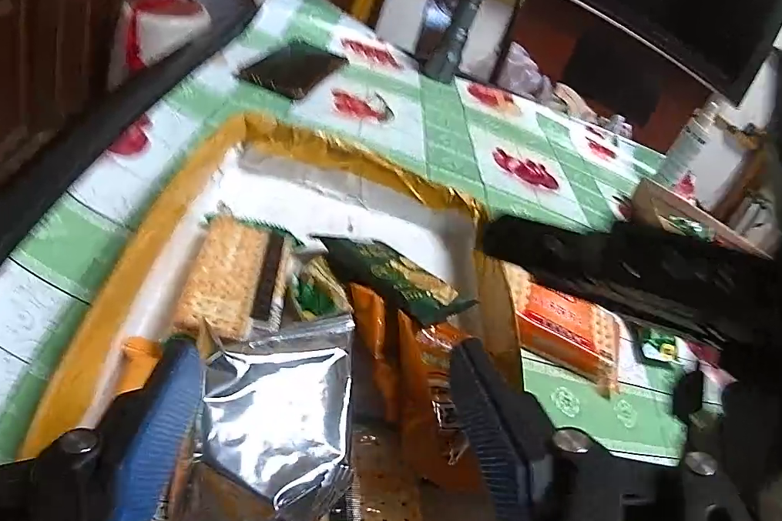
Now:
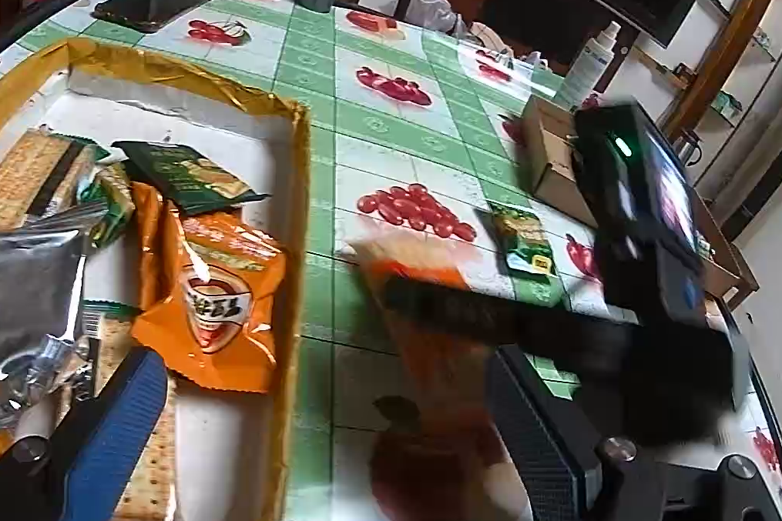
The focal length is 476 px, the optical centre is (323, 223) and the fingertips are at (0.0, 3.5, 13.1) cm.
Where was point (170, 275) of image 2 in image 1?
[416, 388]
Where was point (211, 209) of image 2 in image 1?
[440, 320]
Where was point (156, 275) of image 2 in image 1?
[394, 385]
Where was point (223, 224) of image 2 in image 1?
[448, 333]
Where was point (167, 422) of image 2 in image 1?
out of view
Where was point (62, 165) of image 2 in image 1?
[270, 260]
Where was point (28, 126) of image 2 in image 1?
[210, 207]
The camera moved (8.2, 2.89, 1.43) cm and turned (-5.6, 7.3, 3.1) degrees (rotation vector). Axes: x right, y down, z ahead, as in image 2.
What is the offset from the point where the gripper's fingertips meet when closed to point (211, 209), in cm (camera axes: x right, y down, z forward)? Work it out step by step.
Match in image 1: (440, 320)
Lens distortion: small
Without the rotation = (440, 320) rotated by (5.6, -7.3, -3.1) degrees = (380, 266)
Parallax in x = 380 − 211 = 169 px
Pixels from centre = 380 − 323 = 57 px
Depth = (focal length × move right − pixels from centre × move ahead) ÷ parallax = (476 × 8.2 − 57 × 1.43) ÷ 169 = (3903.2 − 81.51) ÷ 169 = 3821.69 ÷ 169 = 22.6 cm
Right of the camera = (x − centre x) × depth ÷ focal length = (211 − 323) × 22.6 ÷ 476 = -5.3 cm
Down from the camera = (y − centre y) × depth ÷ focal length = (209 − 223) × 22.6 ÷ 476 = -0.7 cm
From the fingertips = (right, down, depth) − fingertips = (-5.3, -0.7, 22.6) − (0.0, 3.5, 13.1) = (-5.3, -4.2, 9.5) cm
Between the fingers? no
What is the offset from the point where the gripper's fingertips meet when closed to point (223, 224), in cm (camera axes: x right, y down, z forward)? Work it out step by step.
Match in image 1: (448, 333)
Lens distortion: small
Without the rotation = (448, 333) rotated by (5.6, -7.3, -3.1) degrees = (388, 278)
Parallax in x = 388 − 223 = 165 px
Pixels from centre = 388 − 323 = 65 px
Depth = (focal length × move right − pixels from centre × move ahead) ÷ parallax = (476 × 8.2 − 65 × 1.43) ÷ 165 = (3903.2 − 92.95) ÷ 165 = 3810.25 ÷ 165 = 23.1 cm
Right of the camera ≈ -5.0 cm
Down from the camera ≈ 0.1 cm
From the fingertips = (right, down, depth) − fingertips = (-5.0, 0.1, 23.1) − (0.0, 3.5, 13.1) = (-5.0, -3.4, 10.0) cm
Between the fingers? no
